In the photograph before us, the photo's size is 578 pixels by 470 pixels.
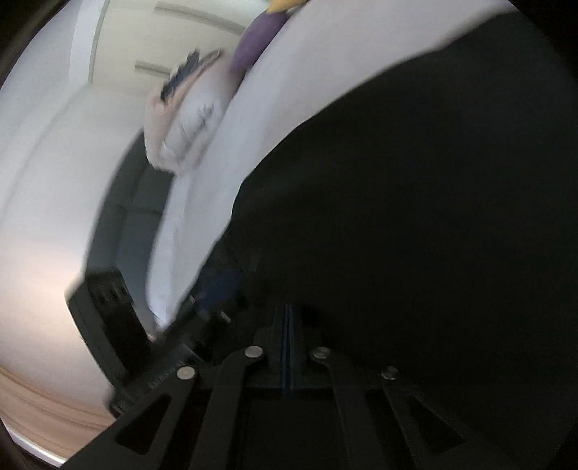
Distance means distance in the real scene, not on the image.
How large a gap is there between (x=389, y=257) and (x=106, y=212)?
1.863m

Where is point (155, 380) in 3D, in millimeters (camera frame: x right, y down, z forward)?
(-106, 104, 129)

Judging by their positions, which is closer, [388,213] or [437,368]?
[437,368]

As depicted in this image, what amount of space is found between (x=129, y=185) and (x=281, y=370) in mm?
1909

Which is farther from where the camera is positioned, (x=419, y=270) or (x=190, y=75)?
(x=190, y=75)

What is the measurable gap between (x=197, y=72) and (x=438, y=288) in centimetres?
133.2

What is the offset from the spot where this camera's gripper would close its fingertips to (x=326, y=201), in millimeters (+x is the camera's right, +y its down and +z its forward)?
(22, -66, 7)

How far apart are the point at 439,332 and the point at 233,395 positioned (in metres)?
0.084

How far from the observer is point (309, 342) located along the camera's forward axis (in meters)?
0.098

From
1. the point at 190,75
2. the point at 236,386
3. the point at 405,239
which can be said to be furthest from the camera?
the point at 190,75

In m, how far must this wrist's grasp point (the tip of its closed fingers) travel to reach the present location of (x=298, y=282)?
0.021

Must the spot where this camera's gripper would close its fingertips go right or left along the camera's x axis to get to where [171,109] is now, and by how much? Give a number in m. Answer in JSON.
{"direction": "left", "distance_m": 0.587}

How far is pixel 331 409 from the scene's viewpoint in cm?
5.9

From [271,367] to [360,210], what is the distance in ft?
0.294

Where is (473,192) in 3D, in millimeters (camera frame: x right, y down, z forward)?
(78, -24, 67)

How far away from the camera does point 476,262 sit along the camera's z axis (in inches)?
2.57

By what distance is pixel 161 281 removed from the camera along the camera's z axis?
1.015 meters

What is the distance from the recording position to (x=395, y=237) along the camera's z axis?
9.8 cm

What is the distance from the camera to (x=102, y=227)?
1209 millimetres

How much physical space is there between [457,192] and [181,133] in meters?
1.186

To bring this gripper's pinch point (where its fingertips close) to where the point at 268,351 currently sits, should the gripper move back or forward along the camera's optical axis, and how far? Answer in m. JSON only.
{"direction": "back", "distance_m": 0.042}

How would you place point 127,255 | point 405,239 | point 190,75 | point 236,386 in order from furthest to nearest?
point 127,255 > point 190,75 > point 405,239 > point 236,386

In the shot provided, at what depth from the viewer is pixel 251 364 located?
7.6cm

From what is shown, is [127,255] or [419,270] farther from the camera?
[127,255]

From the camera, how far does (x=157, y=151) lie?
100.7 centimetres

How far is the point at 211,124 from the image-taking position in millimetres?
883

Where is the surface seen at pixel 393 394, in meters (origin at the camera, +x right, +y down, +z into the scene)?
(0.035, 0.050, 0.058)
